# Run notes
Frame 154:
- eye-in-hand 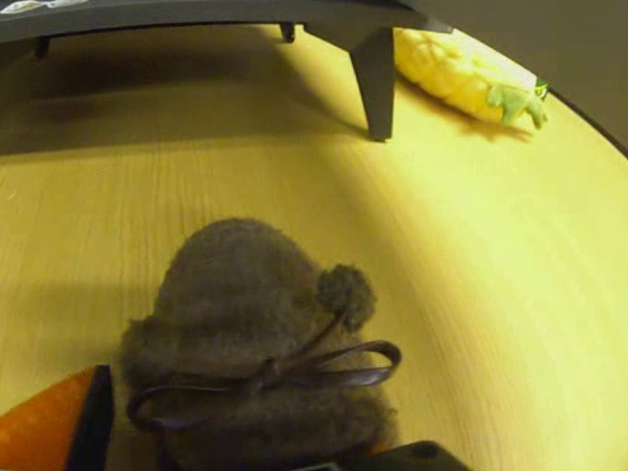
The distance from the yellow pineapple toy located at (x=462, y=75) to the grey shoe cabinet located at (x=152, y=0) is 301mm.
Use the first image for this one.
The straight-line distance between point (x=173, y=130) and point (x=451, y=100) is 275mm.
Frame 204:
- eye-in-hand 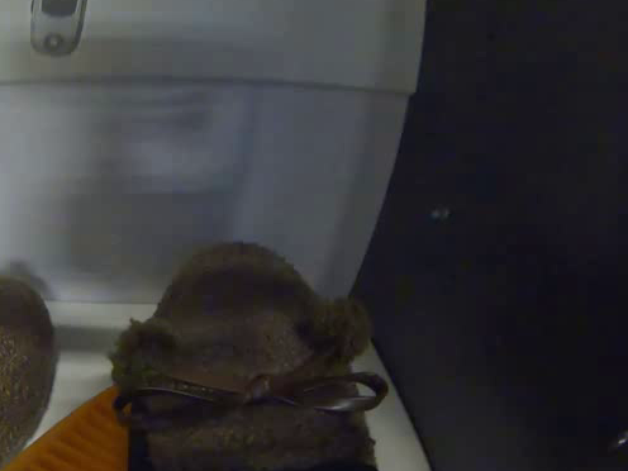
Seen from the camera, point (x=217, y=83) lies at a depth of 178mm.
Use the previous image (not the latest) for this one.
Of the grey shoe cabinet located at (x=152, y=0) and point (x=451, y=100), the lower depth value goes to the grey shoe cabinet located at (x=152, y=0).
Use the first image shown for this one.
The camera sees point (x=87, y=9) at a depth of 166mm.
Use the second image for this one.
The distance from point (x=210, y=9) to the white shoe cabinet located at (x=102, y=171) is 108mm.
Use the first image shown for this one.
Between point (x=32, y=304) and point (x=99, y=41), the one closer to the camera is point (x=32, y=304).
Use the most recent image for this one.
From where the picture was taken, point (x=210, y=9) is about 156mm away.
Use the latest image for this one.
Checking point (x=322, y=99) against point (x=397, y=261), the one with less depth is point (x=322, y=99).
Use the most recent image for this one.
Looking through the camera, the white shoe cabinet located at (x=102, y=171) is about 186mm away.
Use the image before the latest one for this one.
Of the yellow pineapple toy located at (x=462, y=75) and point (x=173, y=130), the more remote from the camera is the yellow pineapple toy located at (x=462, y=75).
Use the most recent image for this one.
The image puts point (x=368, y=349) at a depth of 263mm.
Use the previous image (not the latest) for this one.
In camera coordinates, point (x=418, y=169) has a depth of 313mm.
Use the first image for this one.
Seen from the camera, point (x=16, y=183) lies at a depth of 223mm.
